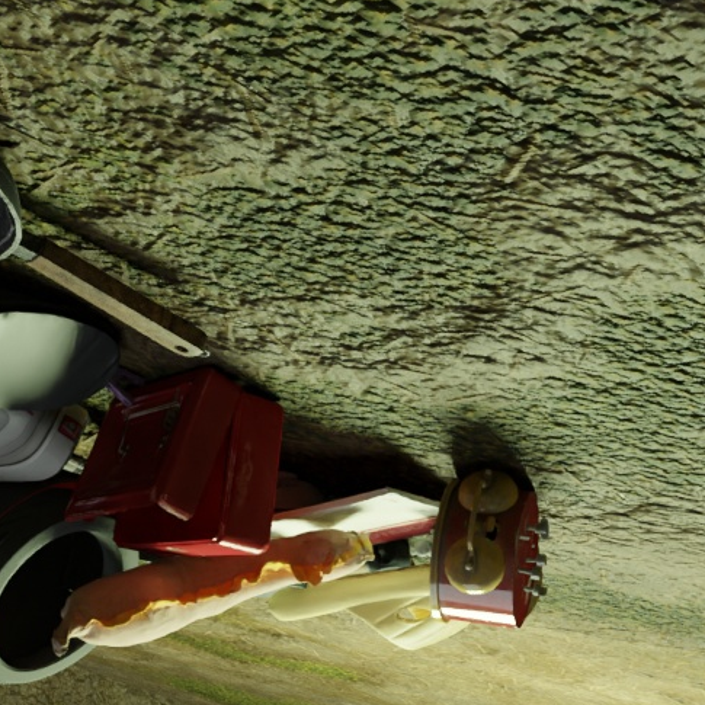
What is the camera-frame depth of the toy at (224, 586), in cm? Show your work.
Edges: (52, 639), (362, 535)
True size parallel to the image plane: about 27.0 cm
Size in pixels = sqrt((362 - 52)^2 + (639 - 535)^2) = 327 px
Focal length: about 1330 px
Distance from the camera = focal length * true size / size in pixels = 1330 * 27.0 / 327 = 109.8 cm
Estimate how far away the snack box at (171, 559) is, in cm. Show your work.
Edges: (146, 559), (303, 580)
True size parallel to the image plane: about 14.8 cm
Size in pixels = sqrt((303 - 146)^2 + (580 - 559)^2) = 158 px
Distance from the camera = focal length * true size / size in pixels = 1330 * 14.8 / 158 = 124.6 cm
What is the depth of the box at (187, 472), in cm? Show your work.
Edges: (74, 484), (277, 484)
True size parallel to the image plane: about 16.1 cm
Size in pixels = 277 - 74 = 203 px
Distance from the camera = focal length * true size / size in pixels = 1330 * 16.1 / 203 = 105.5 cm
